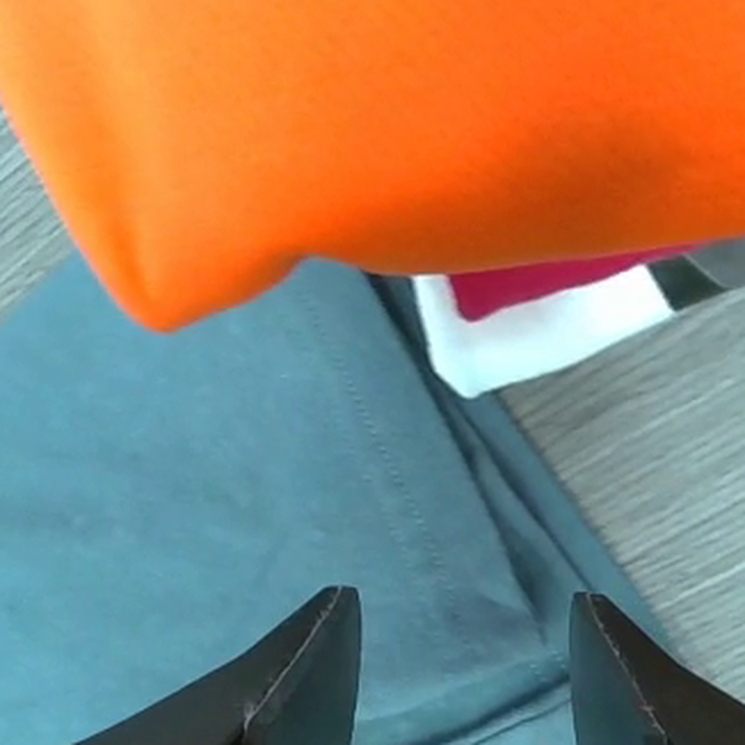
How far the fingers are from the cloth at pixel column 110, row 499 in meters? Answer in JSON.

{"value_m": 0.115}

